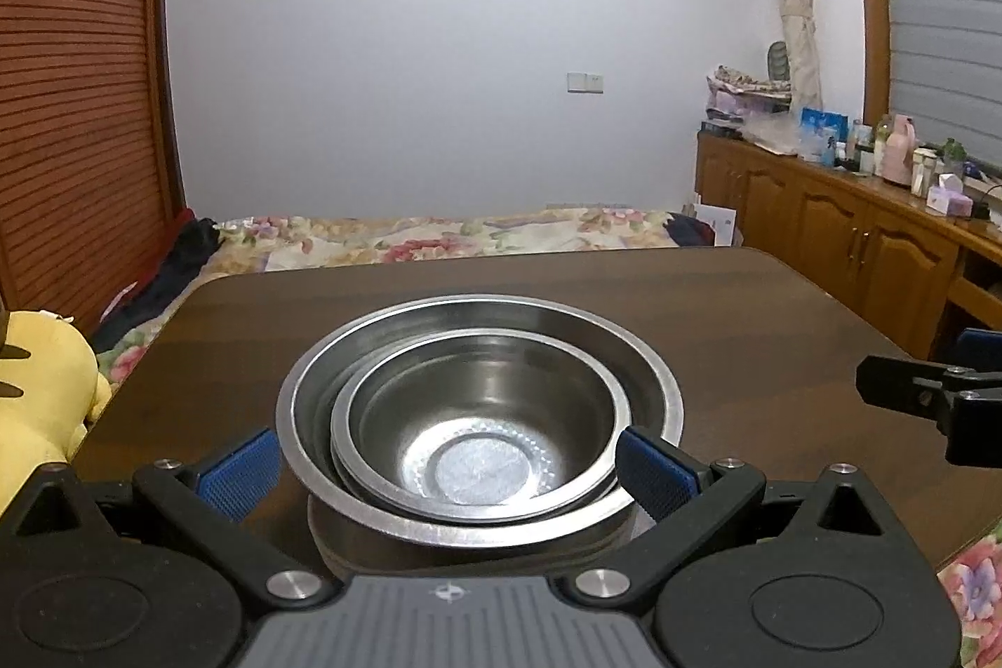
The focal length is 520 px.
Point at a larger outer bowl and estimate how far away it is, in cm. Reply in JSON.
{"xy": [308, 395], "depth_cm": 23.9}
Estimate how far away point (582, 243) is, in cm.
142.2
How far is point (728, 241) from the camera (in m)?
2.01
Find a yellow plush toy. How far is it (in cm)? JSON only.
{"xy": [12, 401], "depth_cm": 50.3}
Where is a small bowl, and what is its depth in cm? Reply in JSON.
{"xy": [468, 424], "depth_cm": 27.3}
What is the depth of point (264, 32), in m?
1.93
